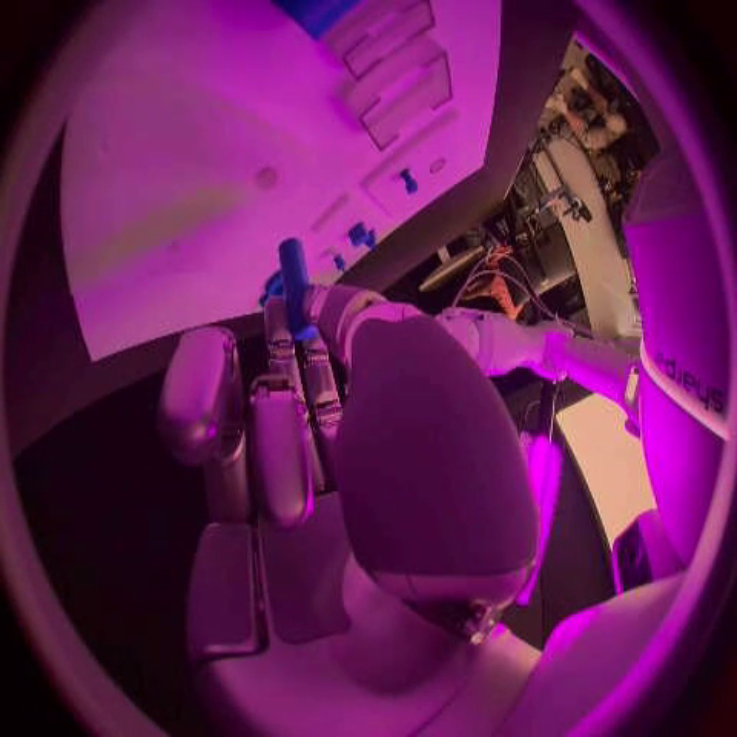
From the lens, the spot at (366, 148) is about 13.9 cm away.
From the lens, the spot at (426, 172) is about 20.1 cm away.
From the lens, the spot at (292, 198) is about 15.3 cm away.
